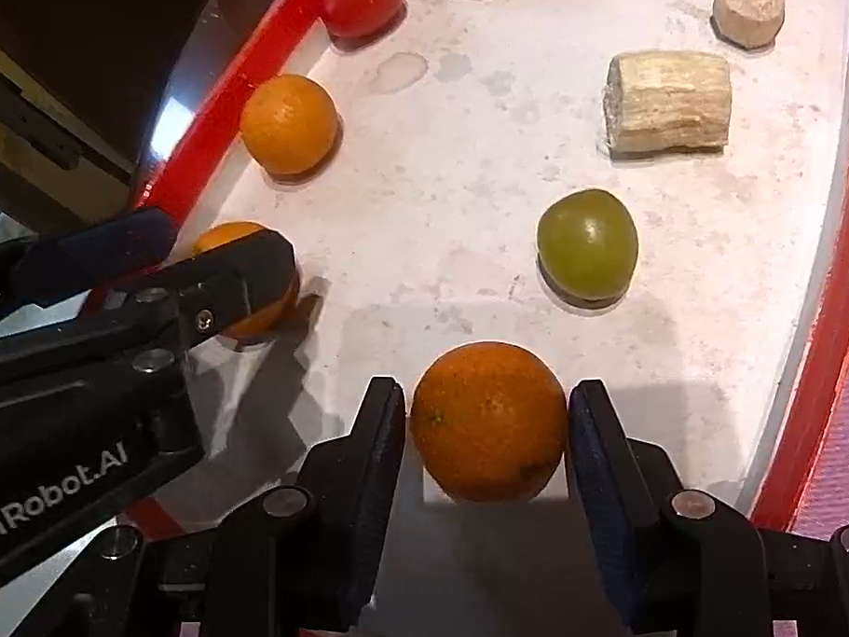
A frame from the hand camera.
Can I get the width of the green round fruit seen at (585, 235) in centimeters? Digits only. -> 2.5
How far from the camera would you say the green round fruit seen at (585, 235) is in centimeters? Digits only. -> 13.5
